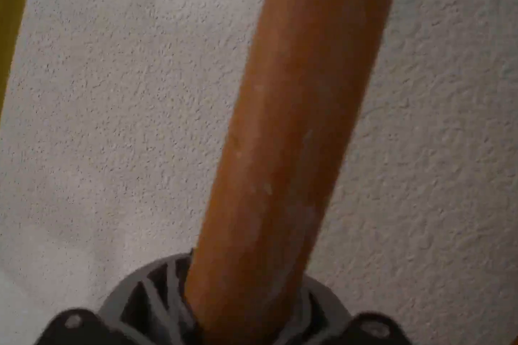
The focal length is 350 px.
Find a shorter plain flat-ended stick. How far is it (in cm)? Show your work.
Location: (315, 46)
Edges: (241, 86), (356, 118)
Size in pixels = √((356 - 241)² + (118 - 86)²) = 119 px
True size ≈ 2.5 cm
Distance = focal length · true size / size in pixels = 350 · 2.5 / 119 = 7.4 cm
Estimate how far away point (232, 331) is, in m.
0.080
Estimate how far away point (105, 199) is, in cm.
28.6
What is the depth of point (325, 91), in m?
0.068
